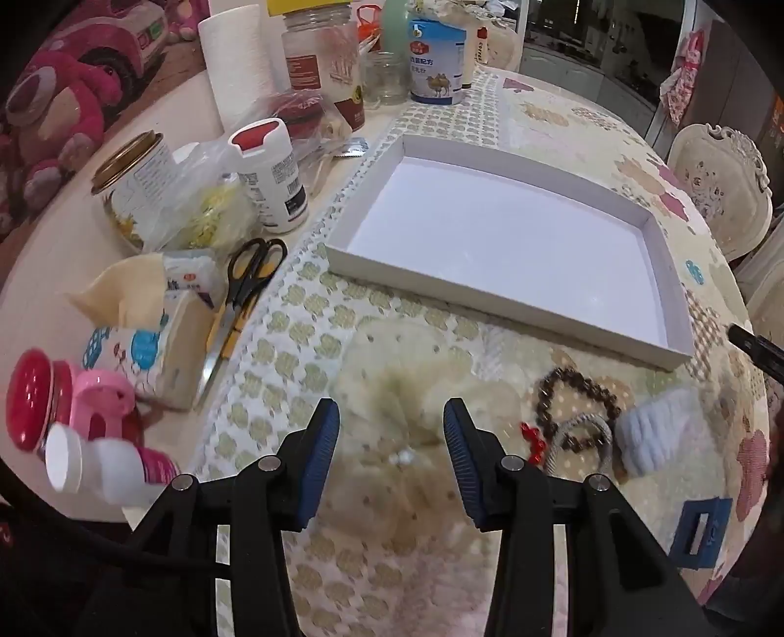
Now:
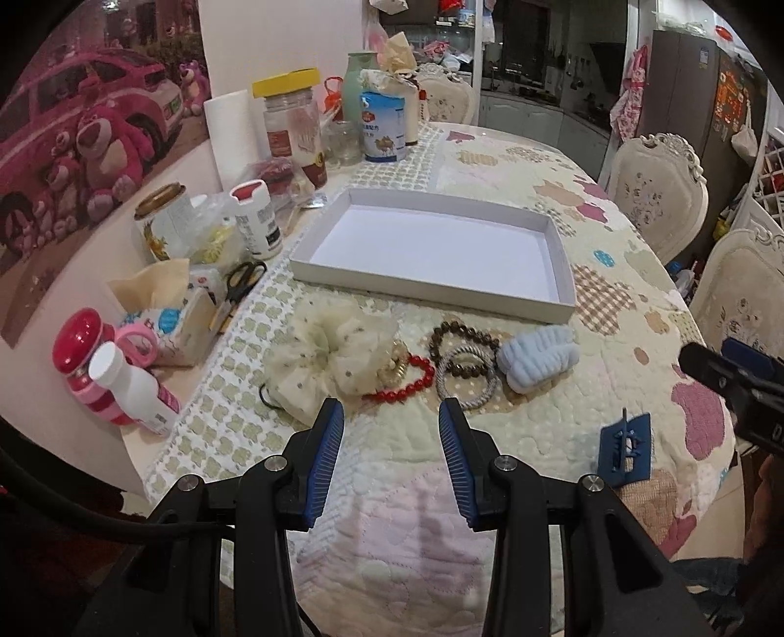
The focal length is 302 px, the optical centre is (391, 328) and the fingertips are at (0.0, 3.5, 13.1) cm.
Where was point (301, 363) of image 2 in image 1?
[364, 458]
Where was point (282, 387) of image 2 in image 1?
[338, 501]
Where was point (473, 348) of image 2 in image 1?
[594, 416]
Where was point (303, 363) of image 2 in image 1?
[367, 459]
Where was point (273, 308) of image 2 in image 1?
[300, 325]
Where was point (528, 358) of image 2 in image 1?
[656, 441]
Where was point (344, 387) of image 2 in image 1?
[436, 499]
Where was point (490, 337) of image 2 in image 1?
[608, 393]
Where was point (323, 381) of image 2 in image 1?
[403, 494]
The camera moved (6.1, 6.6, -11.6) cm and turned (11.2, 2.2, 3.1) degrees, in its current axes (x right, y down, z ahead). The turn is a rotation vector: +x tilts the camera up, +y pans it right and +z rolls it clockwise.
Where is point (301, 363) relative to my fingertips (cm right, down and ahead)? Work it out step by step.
In image 1: (364, 458)
Lens distortion: small
With the camera's turn undone = (364, 458) rotated by (-11.2, -2.2, -3.1) degrees = (358, 538)
Disparity in y = 538 - 363 = 175 px
Pixels from centre = 538 - 328 = 210 px
Depth = (focal length * move down - pixels from centre * move ahead) / disparity = (302 * 6.6 - 210 * (-11.6)) / 175 = (1993.2 - (-2436)) / 175 = 4429.2 / 175 = 25.3 cm
Right of the camera ≈ -7.9 cm
Down from the camera ≈ 3.0 cm
From the fingertips = (right, down, depth) - fingertips = (-7.9, 3.0, 25.3) - (0.0, 3.5, 13.1) = (-7.9, -0.5, 12.2) cm
Between the fingers? no
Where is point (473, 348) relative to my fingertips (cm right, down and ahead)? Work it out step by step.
In image 1: (594, 416)
Lens distortion: too large to triangulate
Depth by eye ≈ 27.3 cm
Right of the camera ≈ 7.6 cm
Down from the camera ≈ 1.8 cm
From the fingertips = (right, down, depth) - fingertips = (7.6, 1.8, 27.3) - (0.0, 3.5, 13.1) = (7.6, -1.7, 14.2) cm
Between the fingers? no
